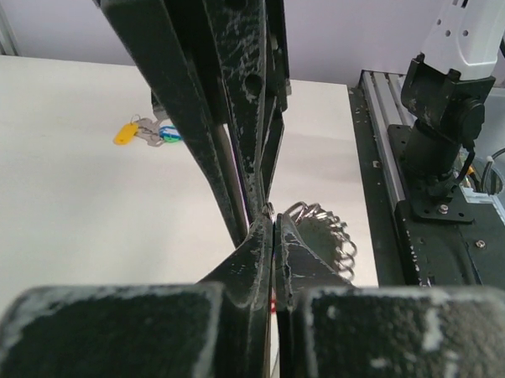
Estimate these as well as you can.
From the hand's current position, the yellow key at (124, 135) is to the left.
Ignoring sideways offset, the yellow key at (124, 135) is ahead of the fingertips along the tool axis by 29 centimeters.
